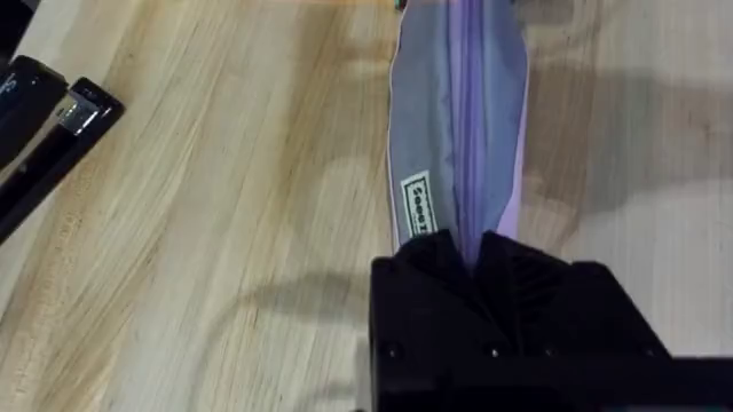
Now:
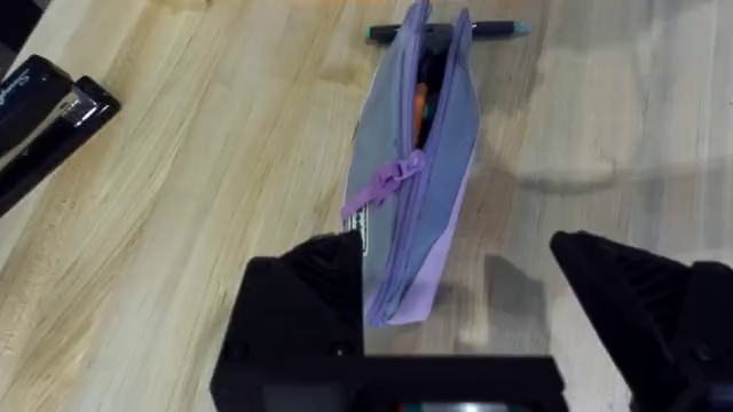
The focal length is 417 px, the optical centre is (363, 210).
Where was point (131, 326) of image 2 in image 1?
[153, 358]
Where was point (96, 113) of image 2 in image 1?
[98, 118]
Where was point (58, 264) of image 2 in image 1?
[69, 292]
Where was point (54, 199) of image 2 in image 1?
[59, 218]
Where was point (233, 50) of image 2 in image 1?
[244, 35]
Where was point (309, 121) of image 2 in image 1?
[337, 108]
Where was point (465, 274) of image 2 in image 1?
hidden
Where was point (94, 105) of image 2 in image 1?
[95, 110]
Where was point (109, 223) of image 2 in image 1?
[121, 241]
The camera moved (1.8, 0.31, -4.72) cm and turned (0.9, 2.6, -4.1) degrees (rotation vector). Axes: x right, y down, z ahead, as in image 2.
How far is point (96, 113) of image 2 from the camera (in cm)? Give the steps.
Same point in image 1: (98, 118)
Lens distortion: small
With the camera's turn undone = (98, 118) rotated by (-0.9, -2.6, 4.1) degrees = (79, 102)
Parallax in x = 79 - 96 = -17 px
Pixels from centre = 79 - 363 = -284 px
Depth = (focal length * move right - pixels from centre * move ahead) / parallax = (417 * 1.8 - (-284) * (-4.72)) / (-17) = (750.6 - 1340.48) / (-17) = -589.88 / (-17) = 34.7 cm
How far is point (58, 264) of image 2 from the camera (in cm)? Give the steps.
Same point in image 1: (69, 292)
Lens distortion: small
With the camera's turn undone = (69, 292) rotated by (-0.9, -2.6, 4.1) degrees = (33, 279)
Parallax in x = 33 - 58 = -25 px
Pixels from centre = 33 - 363 = -330 px
Depth = (focal length * move right - pixels from centre * move ahead) / parallax = (417 * 1.8 - (-330) * (-4.72)) / (-25) = (750.6 - 1557.6) / (-25) = -807 / (-25) = 32.3 cm
